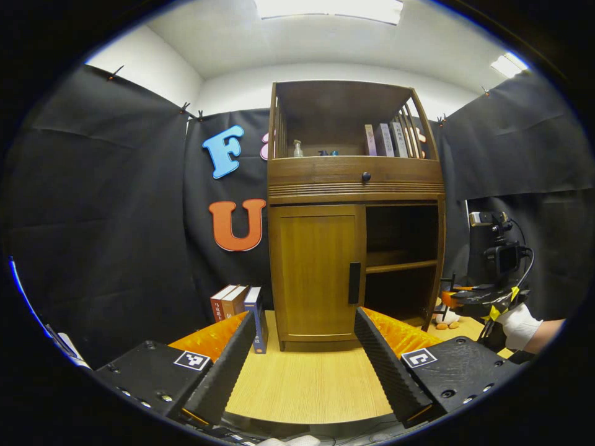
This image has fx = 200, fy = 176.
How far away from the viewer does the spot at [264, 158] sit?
99.8 cm.

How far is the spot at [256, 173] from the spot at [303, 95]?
51.3 cm.

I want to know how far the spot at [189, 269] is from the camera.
93.6 cm.

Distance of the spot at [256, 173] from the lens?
99.8 cm.

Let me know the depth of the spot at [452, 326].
51.5 cm.

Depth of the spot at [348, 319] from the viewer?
52.6 cm.

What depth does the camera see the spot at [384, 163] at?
50.9 cm.

